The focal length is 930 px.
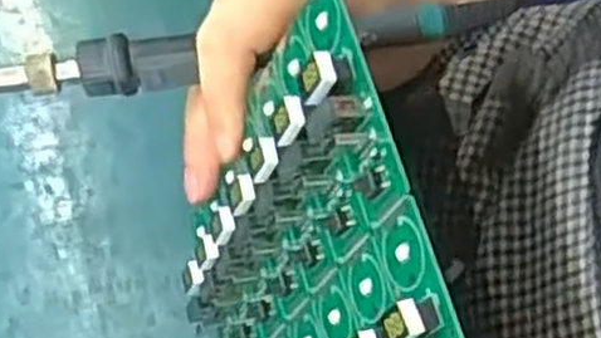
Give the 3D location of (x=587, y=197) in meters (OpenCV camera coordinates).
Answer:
(0.123, 0.012, 0.390)

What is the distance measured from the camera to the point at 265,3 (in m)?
0.301

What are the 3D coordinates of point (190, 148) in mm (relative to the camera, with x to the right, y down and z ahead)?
(-37, -6, 329)

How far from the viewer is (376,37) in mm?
312

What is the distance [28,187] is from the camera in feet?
1.265

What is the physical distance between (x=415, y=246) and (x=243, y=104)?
0.327 ft

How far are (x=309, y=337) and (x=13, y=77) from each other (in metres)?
0.127

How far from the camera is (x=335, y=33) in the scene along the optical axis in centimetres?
25.1

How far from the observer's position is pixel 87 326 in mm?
363

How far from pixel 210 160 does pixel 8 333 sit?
0.113 metres

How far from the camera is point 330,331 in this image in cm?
26.3

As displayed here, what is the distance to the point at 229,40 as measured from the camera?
299 mm

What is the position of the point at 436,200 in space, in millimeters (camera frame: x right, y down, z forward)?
(66, 15, 448)

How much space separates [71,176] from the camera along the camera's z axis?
1.260 ft

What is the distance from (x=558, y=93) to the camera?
44.5 centimetres

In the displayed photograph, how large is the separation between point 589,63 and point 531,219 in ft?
0.282
